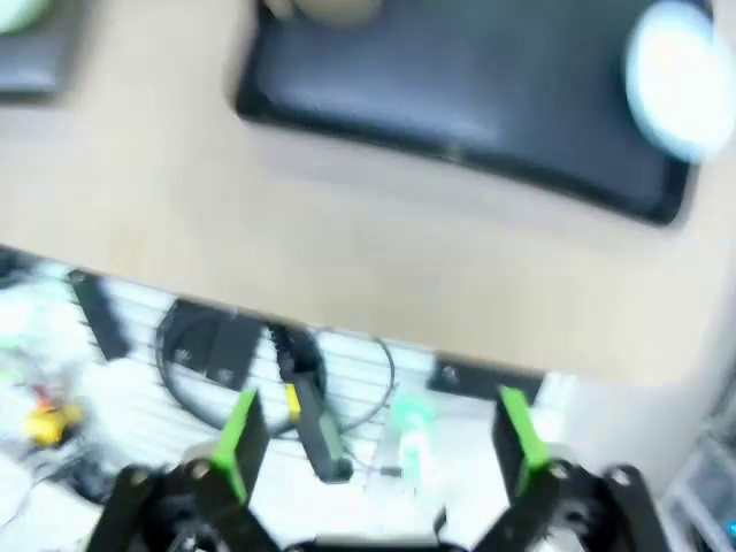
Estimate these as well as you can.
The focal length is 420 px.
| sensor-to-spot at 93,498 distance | 59.4 centimeters |
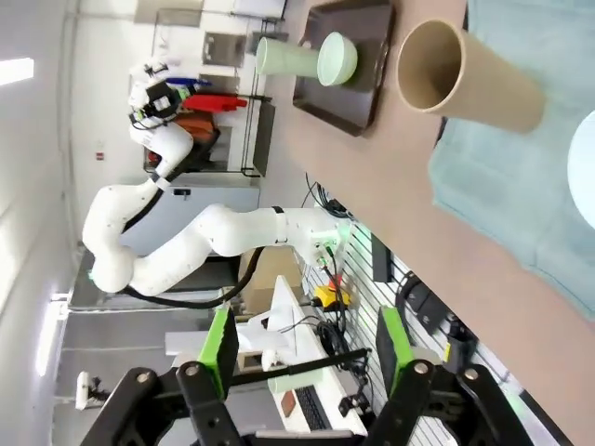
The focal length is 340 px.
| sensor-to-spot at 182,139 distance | 90.3 centimeters |
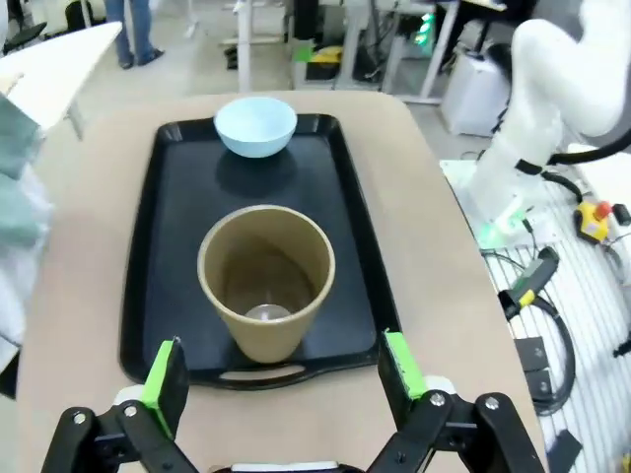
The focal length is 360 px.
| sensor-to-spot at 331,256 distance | 23.4 centimeters |
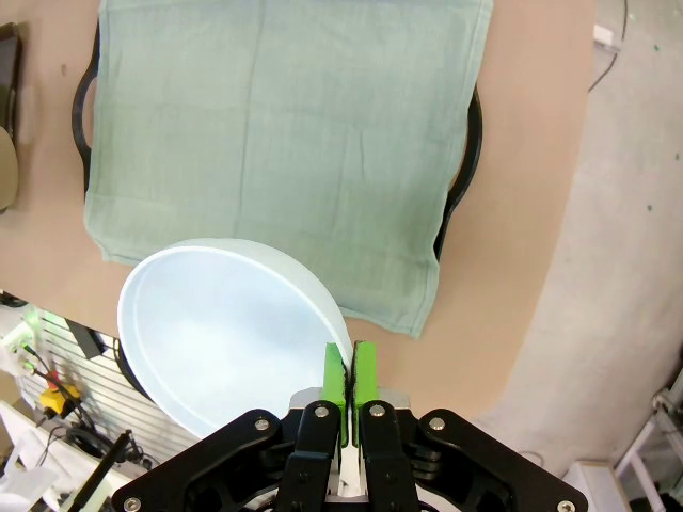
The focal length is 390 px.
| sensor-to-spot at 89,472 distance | 76.7 centimeters |
